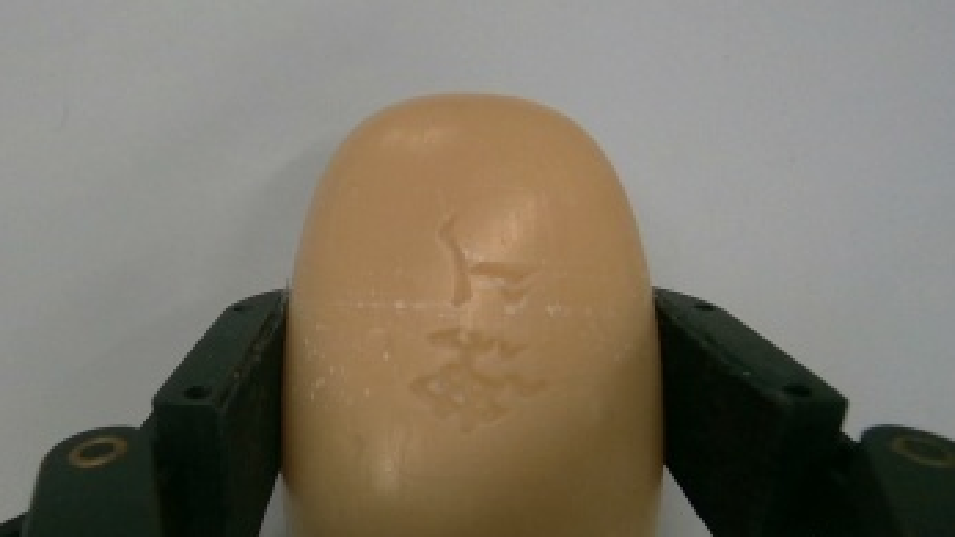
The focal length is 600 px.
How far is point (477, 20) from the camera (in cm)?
15.3
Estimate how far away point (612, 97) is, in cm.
14.5
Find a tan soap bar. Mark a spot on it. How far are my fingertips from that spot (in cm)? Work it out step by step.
Where the fingertips would meet: at (452, 337), depth ≈ 11.4 cm
Tan soap bar: at (471, 367), depth ≈ 7.6 cm
Forward = object depth − fingertip depth = 7.6 − 11.4 = -3.8 cm
Right of the fingertips ≈ -0.1 cm
Down from the fingertips ≈ 0.1 cm
Total distance = √(forward² + right² + down²) = √((-3.8)² + (-0.1)² + 0.1²) = 3.8 cm
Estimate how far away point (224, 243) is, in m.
0.131
